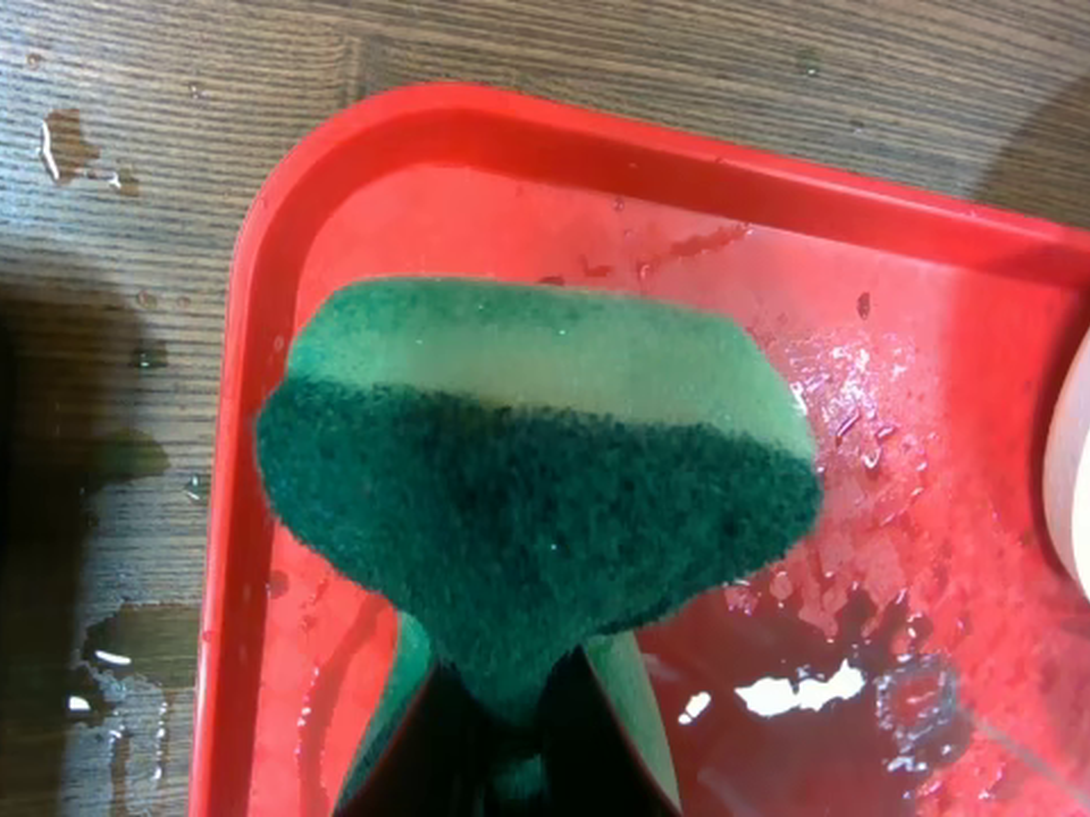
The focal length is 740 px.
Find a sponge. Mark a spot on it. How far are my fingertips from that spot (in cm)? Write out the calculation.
Where the fingertips would meet: pixel (512, 671), depth ≈ 9.5 cm
Sponge: pixel (539, 441), depth ≈ 6.9 cm
Ahead = object depth - fingertip depth = 6.9 - 9.5 = -2.6 cm
Right of the fingertips ≈ 0.3 cm
Down from the fingertips ≈ -3.1 cm
Distance = sqrt(ahead^2 + right^2 + down^2) = sqrt((-2.6)^2 + 0.3^2 + (-3.1)^2) = 4.1 cm
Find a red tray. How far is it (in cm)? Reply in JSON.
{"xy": [911, 296], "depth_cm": 21.3}
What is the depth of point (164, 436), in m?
0.167
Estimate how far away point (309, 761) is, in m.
0.194
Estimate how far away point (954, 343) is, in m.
0.222
